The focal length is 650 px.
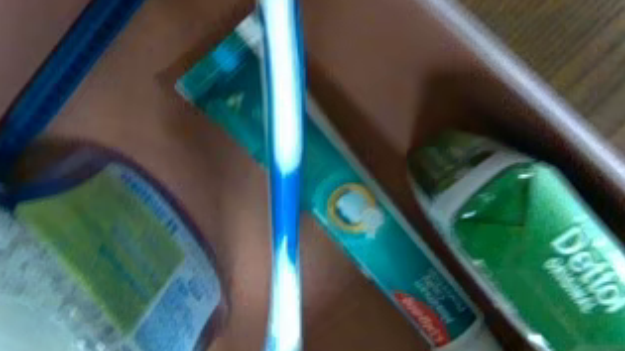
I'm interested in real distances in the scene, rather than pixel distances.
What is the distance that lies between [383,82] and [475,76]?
2.9 cm

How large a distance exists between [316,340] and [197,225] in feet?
0.201

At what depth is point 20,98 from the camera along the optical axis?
0.219 meters

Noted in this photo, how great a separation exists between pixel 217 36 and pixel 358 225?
7.9 cm

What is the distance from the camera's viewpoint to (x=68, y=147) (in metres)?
0.228

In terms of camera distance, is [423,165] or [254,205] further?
[254,205]

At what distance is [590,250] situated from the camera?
13.7cm

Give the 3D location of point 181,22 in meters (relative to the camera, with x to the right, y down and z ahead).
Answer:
(-0.045, -0.052, 0.220)

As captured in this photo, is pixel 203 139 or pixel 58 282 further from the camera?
pixel 203 139

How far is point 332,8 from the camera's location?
0.713 feet

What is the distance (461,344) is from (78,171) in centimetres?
13.5

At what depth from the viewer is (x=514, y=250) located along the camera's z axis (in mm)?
139

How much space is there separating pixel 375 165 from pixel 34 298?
128 millimetres

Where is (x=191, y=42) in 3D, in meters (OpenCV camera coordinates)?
(-0.042, -0.045, 0.221)

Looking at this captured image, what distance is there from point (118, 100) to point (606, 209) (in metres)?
0.157

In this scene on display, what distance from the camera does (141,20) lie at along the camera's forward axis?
0.722 feet

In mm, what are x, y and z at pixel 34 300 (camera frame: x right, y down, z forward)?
(-58, 26, 127)

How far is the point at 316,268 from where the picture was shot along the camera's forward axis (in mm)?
232

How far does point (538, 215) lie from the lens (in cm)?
13.7

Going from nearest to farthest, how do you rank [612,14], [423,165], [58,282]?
[58,282] < [423,165] < [612,14]

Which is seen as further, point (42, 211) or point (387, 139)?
point (387, 139)

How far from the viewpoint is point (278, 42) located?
0.643 feet

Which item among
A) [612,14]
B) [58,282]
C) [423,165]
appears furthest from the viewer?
[612,14]
